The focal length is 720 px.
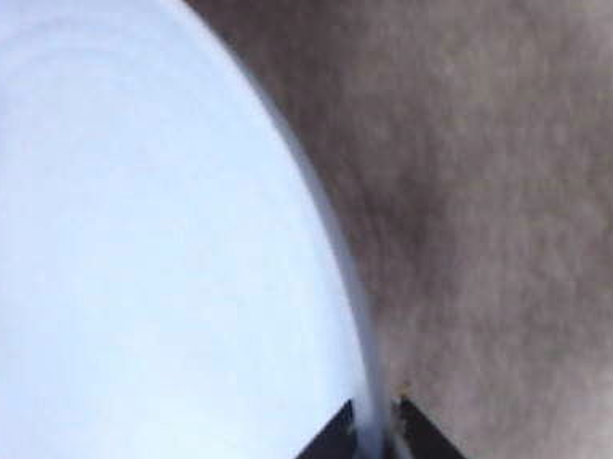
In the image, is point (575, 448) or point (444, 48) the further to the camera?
point (444, 48)

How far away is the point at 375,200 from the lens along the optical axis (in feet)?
0.71

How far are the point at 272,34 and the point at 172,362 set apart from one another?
0.11 metres

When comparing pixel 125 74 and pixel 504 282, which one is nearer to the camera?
pixel 125 74

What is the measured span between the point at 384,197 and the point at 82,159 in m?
0.08

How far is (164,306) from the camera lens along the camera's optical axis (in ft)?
0.59

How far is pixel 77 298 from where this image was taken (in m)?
0.20

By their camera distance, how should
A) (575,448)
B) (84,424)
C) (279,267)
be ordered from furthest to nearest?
(84,424), (575,448), (279,267)

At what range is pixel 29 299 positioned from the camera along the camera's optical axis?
0.21 m

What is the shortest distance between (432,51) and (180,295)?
0.330 feet

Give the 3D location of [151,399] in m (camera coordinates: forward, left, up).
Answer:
(0.189, 0.040, -0.044)

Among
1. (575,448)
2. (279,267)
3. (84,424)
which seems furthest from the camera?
(84,424)

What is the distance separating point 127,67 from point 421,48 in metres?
0.09

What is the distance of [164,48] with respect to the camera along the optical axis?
6.19 inches

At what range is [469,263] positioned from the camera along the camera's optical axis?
19.9 cm

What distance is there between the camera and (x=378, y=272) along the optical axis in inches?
8.38

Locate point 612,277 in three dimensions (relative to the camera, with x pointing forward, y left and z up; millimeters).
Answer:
(180, -79, -12)

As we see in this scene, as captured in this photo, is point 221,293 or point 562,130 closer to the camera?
point 221,293

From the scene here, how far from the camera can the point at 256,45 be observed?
24.1 cm

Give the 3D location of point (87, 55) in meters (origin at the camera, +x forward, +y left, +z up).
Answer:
(0.174, 0.049, 0.039)

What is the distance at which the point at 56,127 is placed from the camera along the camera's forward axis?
0.621 feet

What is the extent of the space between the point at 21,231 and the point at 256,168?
8.9cm

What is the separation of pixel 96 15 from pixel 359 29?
0.08 m
